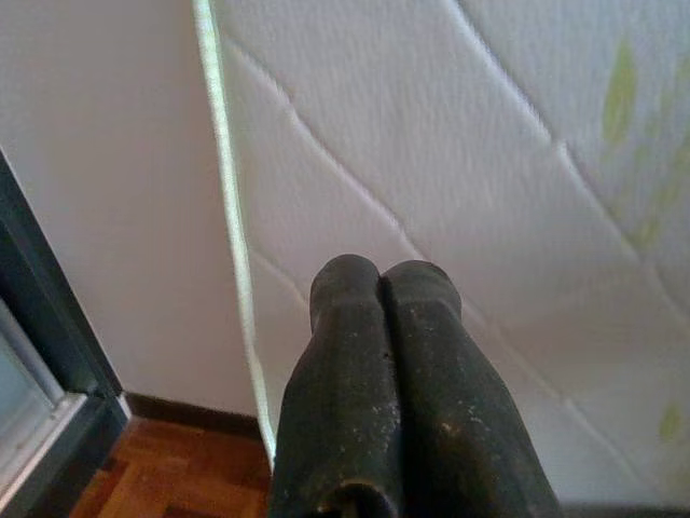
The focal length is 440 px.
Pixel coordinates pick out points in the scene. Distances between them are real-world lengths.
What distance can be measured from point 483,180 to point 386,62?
0.09 m

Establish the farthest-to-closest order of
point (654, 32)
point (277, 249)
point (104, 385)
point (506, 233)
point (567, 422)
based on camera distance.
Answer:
point (104, 385)
point (567, 422)
point (277, 249)
point (506, 233)
point (654, 32)

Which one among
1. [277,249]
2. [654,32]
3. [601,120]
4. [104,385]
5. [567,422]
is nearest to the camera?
[654,32]

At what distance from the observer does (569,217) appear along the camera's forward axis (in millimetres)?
268

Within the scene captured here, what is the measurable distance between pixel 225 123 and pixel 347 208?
0.10 meters

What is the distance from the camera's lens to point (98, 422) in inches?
31.21

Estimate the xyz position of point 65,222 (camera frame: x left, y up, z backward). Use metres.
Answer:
(0.363, 0.053, -0.561)

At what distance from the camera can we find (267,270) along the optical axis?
349 mm

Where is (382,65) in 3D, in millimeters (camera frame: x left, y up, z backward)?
(-20, 107, -235)

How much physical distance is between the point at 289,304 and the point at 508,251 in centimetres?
18.0

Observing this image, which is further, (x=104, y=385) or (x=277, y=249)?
(x=104, y=385)

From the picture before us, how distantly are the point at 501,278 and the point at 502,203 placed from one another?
0.06 m

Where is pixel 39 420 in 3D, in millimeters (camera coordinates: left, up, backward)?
(535, -274, -760)

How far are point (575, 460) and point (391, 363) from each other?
465 millimetres

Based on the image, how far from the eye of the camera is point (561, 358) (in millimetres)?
347

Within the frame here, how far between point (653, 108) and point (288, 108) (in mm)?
198

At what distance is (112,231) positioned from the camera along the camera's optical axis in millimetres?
550

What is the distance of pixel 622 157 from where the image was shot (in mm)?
239

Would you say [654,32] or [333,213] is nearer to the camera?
[654,32]

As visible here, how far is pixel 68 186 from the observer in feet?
1.70

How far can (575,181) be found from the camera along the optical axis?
253mm

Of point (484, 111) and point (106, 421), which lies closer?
point (484, 111)

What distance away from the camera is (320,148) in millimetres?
272
